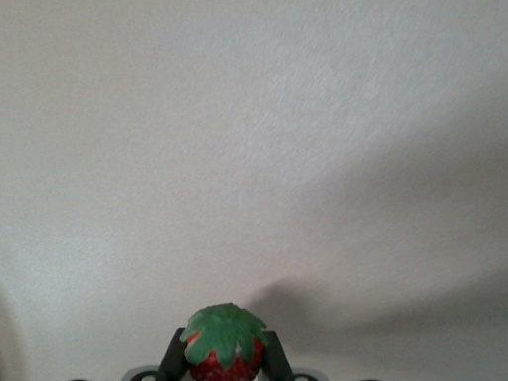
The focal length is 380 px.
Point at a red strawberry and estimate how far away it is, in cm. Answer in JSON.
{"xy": [224, 353], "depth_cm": 13.4}
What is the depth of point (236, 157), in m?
0.171
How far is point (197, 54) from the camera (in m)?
0.169
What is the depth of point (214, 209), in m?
0.181
